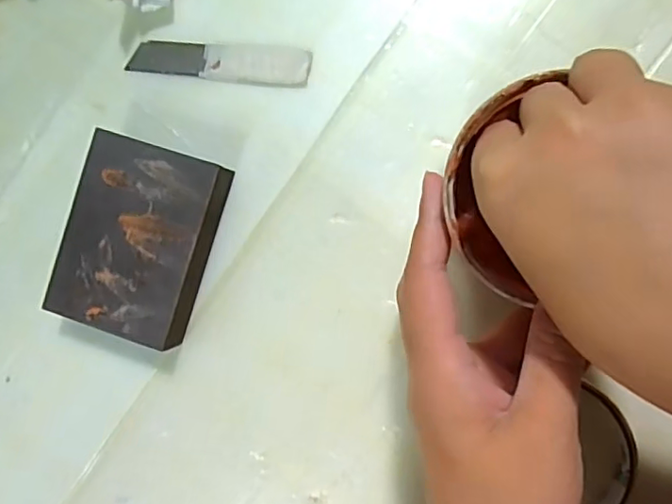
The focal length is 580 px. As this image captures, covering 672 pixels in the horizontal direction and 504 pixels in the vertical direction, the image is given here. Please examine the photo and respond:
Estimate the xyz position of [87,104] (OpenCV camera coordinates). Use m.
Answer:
(-0.138, -0.082, 0.321)

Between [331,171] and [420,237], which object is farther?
[331,171]

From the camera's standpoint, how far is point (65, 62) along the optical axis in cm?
32.2

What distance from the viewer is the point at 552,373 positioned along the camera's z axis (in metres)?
0.19

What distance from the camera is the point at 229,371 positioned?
31.1 cm

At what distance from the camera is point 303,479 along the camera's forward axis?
0.988 ft

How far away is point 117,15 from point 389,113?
0.533 ft

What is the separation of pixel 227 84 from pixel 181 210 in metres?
0.07

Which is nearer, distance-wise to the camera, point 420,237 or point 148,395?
point 420,237

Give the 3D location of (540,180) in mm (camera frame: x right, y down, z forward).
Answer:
(57, -20, 159)

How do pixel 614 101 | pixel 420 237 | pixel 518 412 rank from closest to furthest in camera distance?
pixel 614 101
pixel 518 412
pixel 420 237

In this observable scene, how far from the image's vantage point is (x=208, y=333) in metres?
0.31

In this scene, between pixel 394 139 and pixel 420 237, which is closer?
pixel 420 237

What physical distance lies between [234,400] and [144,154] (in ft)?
0.45

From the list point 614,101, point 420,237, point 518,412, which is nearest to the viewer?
point 614,101

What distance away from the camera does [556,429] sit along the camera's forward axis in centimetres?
18.0

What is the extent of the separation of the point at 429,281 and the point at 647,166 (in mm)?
85

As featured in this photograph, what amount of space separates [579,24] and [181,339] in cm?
26.0

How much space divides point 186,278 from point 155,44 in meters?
0.13

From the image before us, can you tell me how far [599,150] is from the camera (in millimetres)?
153

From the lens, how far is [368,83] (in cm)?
29.7

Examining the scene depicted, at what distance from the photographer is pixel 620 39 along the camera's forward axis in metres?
0.28

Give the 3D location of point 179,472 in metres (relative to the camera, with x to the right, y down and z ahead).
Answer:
(-0.084, 0.118, 0.314)
